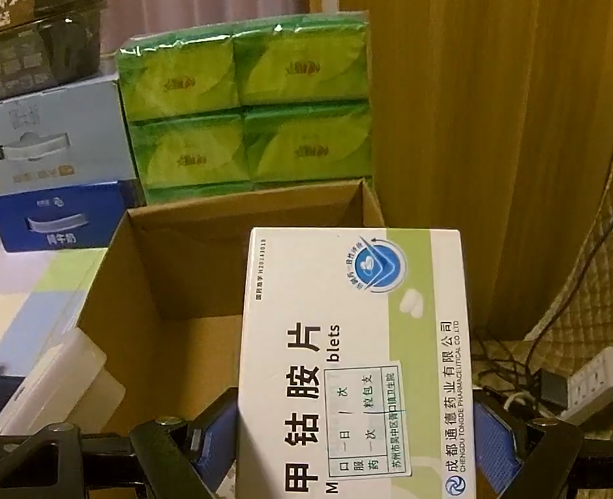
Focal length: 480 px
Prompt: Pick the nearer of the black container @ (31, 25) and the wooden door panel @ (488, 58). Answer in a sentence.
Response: For the black container @ (31, 25) versus the wooden door panel @ (488, 58), closer to the camera is the black container.

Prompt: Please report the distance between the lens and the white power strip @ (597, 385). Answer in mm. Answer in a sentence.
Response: Measured from the camera, the white power strip @ (597, 385) is 597 mm away.

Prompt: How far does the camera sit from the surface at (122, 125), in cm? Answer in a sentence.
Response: From where the picture was taken, the surface at (122, 125) is about 51.2 cm away.

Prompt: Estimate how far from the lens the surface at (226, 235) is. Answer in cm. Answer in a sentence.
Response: The camera sees the surface at (226, 235) at a depth of 42.3 cm.

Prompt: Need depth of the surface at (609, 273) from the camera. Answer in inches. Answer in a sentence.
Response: The surface at (609, 273) has a depth from the camera of 26.4 in.

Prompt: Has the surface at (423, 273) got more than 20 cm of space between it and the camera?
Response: No

